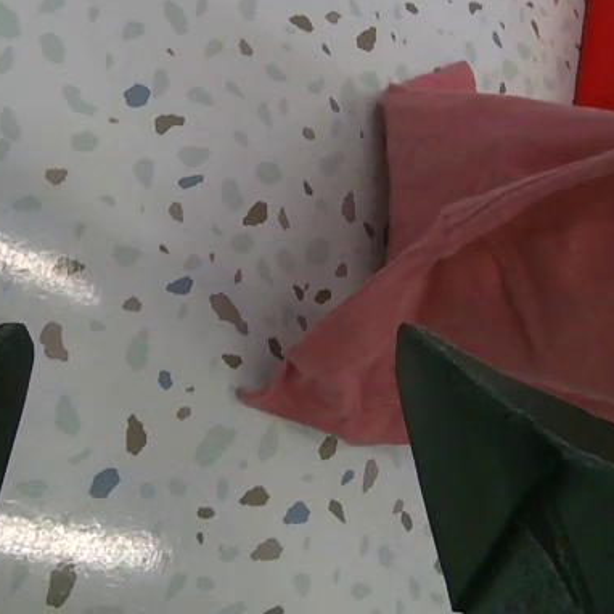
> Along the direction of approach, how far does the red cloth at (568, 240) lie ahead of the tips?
10 centimetres.
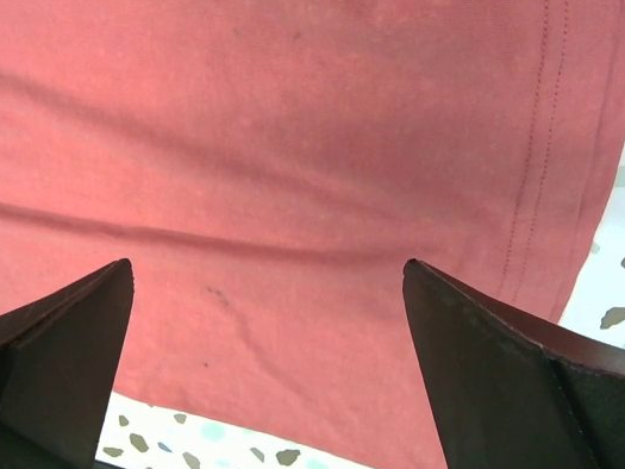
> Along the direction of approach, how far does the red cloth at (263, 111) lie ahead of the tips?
7 centimetres.
